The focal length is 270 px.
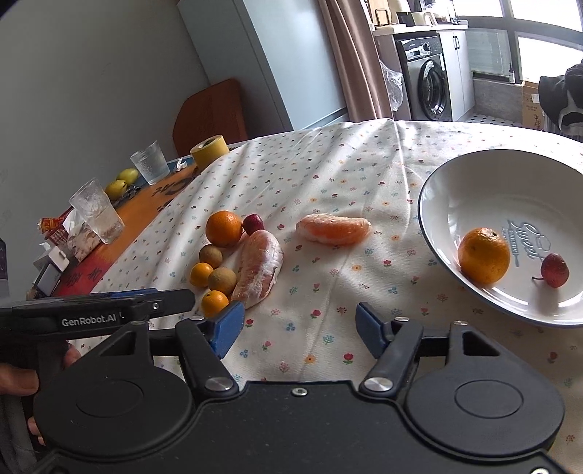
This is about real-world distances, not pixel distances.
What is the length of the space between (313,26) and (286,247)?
108.3 centimetres

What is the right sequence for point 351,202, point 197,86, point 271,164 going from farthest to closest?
1. point 197,86
2. point 271,164
3. point 351,202

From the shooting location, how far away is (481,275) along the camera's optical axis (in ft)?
0.499

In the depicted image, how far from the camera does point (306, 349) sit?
183 millimetres

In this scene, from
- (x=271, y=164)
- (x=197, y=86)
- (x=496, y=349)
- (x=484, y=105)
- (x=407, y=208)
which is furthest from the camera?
(x=484, y=105)

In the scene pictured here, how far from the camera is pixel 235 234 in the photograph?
0.289m

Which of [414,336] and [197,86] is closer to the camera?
[414,336]

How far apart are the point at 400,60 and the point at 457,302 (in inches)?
62.21

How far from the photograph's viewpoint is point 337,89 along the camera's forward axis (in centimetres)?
107.0

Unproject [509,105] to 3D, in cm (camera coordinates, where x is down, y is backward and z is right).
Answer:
(-123.6, -169.1, 192.4)

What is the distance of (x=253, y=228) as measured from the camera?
0.296 metres

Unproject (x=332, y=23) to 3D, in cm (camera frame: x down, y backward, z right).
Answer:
(-92.7, -88.4, 13.8)

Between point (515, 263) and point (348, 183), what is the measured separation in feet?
0.710

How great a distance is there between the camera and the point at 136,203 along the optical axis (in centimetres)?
59.0

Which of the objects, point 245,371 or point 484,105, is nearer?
point 245,371

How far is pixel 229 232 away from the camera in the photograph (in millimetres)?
285

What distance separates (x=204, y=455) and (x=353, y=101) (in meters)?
1.291

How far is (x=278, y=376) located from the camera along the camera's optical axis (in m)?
0.173

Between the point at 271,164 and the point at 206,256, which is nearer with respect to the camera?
the point at 206,256

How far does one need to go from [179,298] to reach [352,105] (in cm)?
118.3

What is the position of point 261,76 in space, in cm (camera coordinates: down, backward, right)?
(-63.4, -90.4, -14.9)

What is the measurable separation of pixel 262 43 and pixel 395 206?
34.92 inches

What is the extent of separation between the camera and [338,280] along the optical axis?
0.219 metres
